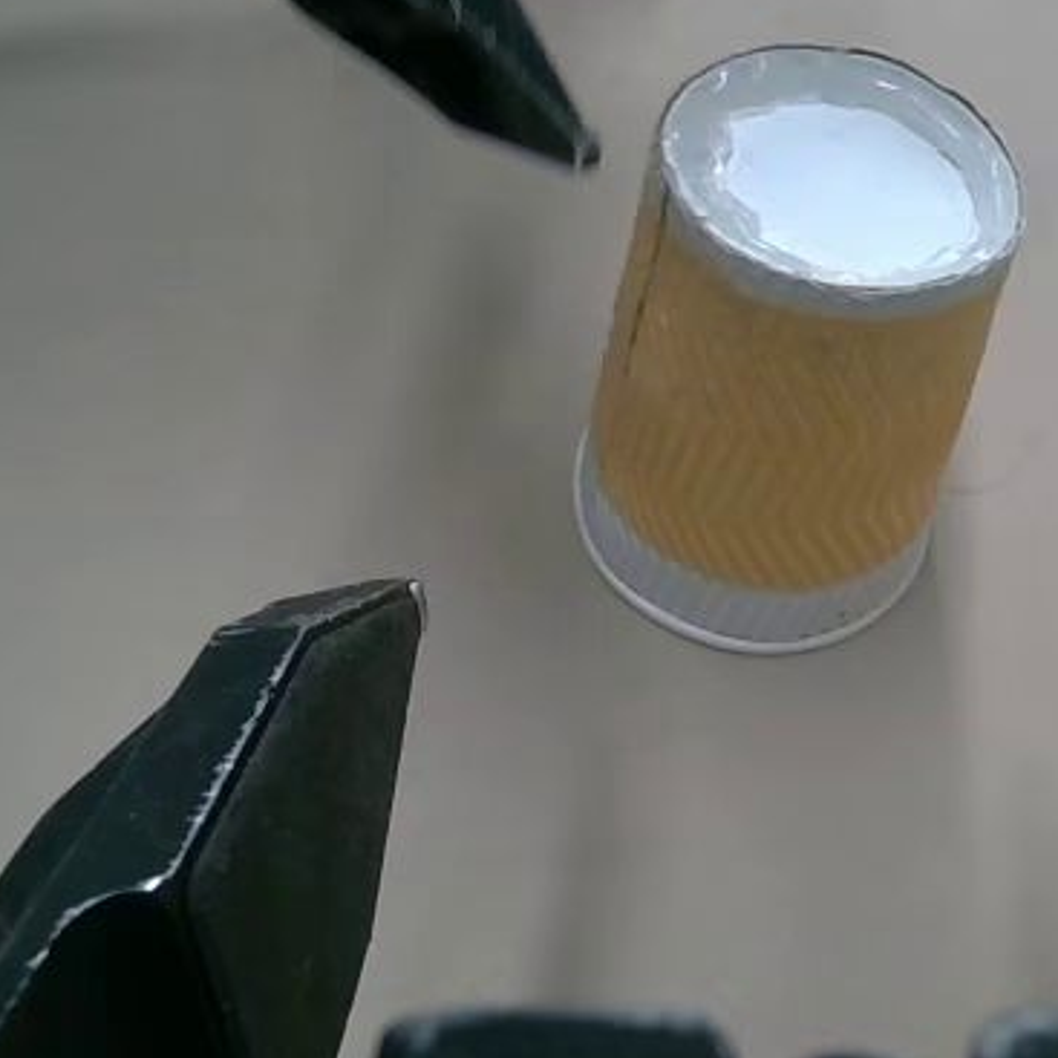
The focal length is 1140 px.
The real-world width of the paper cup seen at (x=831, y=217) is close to 58 mm.
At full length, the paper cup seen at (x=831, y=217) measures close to 101 mm.
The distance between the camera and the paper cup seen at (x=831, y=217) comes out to 162 mm.
